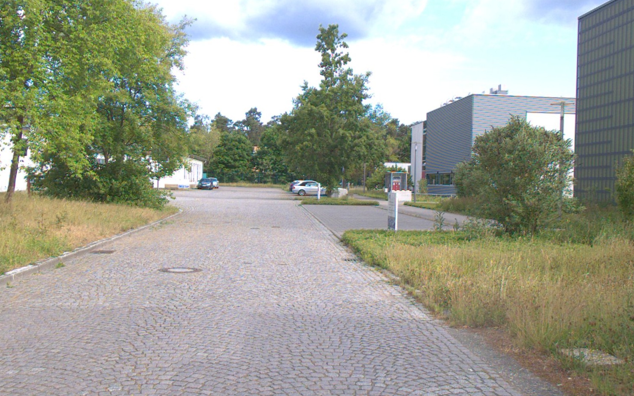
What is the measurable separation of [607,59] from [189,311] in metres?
32.4

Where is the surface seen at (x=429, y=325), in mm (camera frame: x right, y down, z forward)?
(1254, 1352, 7791)

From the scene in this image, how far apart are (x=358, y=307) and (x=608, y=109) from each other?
30.4m

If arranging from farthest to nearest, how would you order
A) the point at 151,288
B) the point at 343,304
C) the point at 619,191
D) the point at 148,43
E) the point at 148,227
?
the point at 148,227
the point at 148,43
the point at 619,191
the point at 151,288
the point at 343,304

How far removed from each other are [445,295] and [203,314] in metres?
3.10

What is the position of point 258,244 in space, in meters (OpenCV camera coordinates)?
(-1.50, 1.14, 17.86)

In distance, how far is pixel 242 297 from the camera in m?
9.31

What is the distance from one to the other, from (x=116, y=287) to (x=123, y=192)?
1731 cm

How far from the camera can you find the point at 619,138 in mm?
33983

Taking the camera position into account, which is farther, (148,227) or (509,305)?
(148,227)

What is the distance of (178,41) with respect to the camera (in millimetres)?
28984

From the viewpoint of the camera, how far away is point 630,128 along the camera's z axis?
32985 mm

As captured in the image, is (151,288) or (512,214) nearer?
(151,288)

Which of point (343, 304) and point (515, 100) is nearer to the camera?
point (343, 304)

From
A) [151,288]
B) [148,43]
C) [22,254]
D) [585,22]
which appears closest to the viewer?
[151,288]

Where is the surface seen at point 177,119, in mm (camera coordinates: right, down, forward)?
(-5516, -2978, 27195)

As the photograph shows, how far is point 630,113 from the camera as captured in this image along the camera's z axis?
32966mm

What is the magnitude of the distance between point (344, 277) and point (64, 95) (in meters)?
11.0

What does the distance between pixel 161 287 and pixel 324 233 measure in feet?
41.3

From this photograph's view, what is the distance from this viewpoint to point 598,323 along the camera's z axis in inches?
253

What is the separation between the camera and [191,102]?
27.8m

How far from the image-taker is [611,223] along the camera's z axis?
17434mm

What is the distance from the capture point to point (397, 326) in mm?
7568
